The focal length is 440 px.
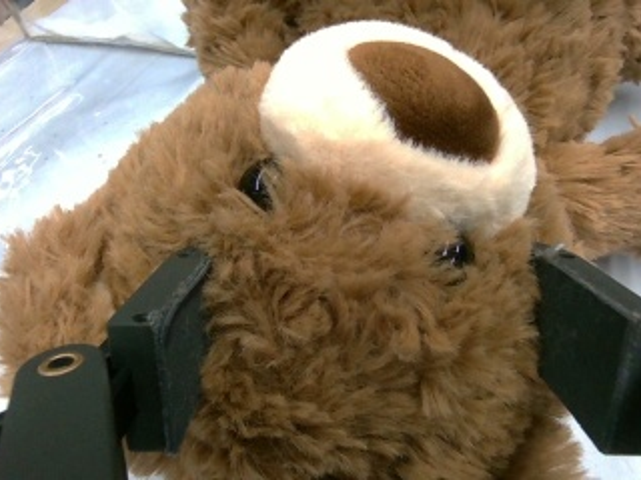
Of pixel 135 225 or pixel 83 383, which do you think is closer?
pixel 83 383

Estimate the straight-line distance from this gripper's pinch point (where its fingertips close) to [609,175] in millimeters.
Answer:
112

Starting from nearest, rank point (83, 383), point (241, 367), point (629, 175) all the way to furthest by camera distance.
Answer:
point (83, 383) < point (241, 367) < point (629, 175)

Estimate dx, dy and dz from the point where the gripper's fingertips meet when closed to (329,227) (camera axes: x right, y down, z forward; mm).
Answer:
(-11, -9, -30)

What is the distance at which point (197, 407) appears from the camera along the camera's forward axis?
7.9 cm

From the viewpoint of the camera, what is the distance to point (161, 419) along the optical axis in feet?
0.223

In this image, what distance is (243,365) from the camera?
8.0 centimetres

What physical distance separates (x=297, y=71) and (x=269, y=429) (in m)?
0.069

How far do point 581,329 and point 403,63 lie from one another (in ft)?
0.198

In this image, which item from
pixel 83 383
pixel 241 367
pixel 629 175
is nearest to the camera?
pixel 83 383

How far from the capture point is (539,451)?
8.4 cm

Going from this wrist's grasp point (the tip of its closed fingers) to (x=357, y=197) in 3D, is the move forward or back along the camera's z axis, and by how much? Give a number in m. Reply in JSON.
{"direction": "back", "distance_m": 0.029}

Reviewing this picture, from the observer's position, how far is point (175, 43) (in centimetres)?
31.6

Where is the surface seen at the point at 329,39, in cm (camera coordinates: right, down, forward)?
(0.2, -4.3, 9.2)

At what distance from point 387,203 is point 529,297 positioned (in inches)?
1.39

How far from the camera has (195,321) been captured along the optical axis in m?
0.077

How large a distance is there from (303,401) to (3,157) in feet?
0.918

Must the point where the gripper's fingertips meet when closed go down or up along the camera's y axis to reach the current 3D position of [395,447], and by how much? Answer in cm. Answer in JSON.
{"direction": "down", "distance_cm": 3.2}

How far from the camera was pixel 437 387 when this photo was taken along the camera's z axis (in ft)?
0.262

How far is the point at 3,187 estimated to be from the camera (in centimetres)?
25.0

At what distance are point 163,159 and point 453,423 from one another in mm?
81

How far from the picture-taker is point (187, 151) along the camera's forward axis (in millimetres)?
95

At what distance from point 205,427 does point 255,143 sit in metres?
0.056

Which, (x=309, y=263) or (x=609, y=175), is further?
(x=609, y=175)

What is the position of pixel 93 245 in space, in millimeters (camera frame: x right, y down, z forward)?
(-52, 1, 99)

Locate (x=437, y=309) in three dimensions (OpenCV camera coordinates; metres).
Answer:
(0.022, 0.013, 0.081)
